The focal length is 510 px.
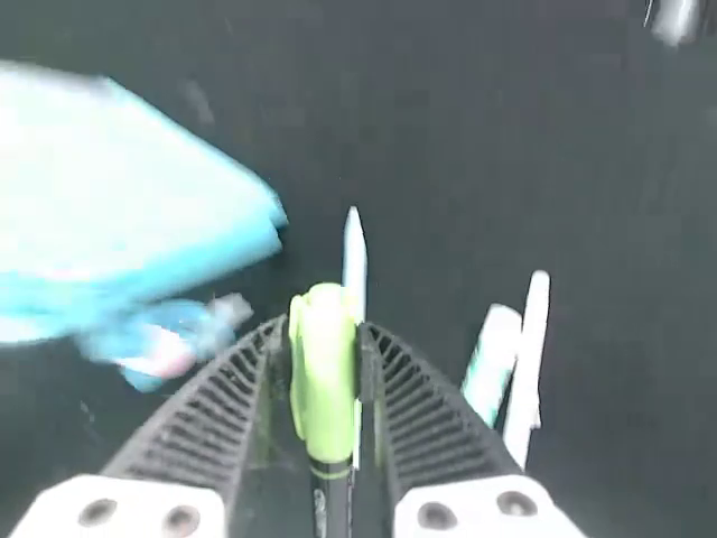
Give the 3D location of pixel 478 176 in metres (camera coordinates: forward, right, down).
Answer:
(0.322, 0.080, -0.054)

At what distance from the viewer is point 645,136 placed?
34.1cm

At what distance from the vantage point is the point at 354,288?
301 mm

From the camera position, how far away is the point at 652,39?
35.4 cm

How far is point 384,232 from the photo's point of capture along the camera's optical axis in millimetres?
309

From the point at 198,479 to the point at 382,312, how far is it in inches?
8.82

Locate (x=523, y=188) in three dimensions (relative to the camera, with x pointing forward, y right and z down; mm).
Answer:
(324, 109, -46)

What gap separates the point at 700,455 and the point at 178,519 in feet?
1.128

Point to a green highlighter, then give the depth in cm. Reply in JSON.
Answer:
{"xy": [323, 382], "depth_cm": 12.9}

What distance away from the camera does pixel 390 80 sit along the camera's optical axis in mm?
325

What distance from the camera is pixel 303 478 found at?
0.919 ft

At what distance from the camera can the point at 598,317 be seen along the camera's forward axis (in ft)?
1.040

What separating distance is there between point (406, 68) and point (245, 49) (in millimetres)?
101

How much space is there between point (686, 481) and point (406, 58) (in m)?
0.313

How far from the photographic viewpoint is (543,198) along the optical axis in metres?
0.325
